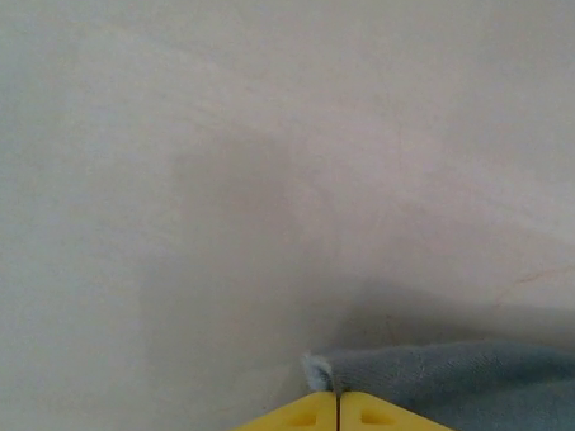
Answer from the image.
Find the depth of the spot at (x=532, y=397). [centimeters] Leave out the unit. 13.7
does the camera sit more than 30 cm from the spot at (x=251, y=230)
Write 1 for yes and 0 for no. 0
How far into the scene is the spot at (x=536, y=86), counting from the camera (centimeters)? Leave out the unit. 14.2
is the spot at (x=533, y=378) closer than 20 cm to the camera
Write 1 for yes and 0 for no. 1
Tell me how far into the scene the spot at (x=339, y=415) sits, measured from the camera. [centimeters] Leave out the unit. 7.9
